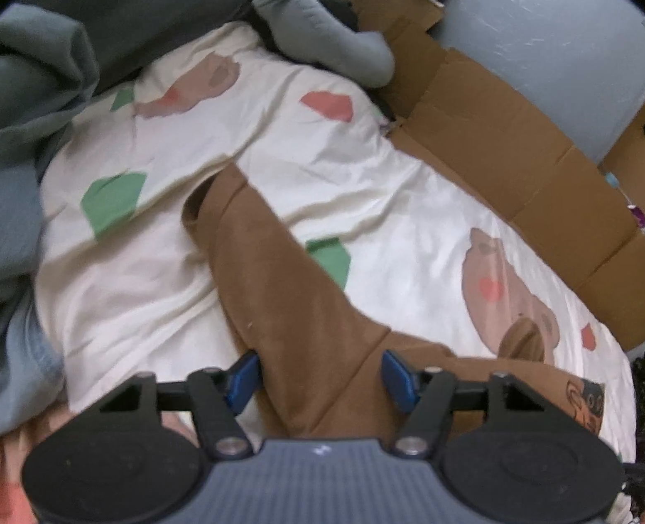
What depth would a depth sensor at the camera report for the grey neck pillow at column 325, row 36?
Relative to the camera, the grey neck pillow at column 325, row 36 sits at a depth of 333 mm.

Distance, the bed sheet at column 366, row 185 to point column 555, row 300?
Going straight from the bed sheet at column 366, row 185 to point column 555, row 300 covers 350 mm.

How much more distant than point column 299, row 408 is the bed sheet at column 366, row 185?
The front-to-back separation from point column 299, row 408 back to the bed sheet at column 366, row 185 is 195 mm.

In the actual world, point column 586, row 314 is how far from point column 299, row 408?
The distance separating point column 586, row 314 and point column 299, row 408 is roughly 568 mm.

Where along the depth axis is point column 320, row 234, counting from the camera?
Measured from the camera, point column 320, row 234 is 259 mm away.

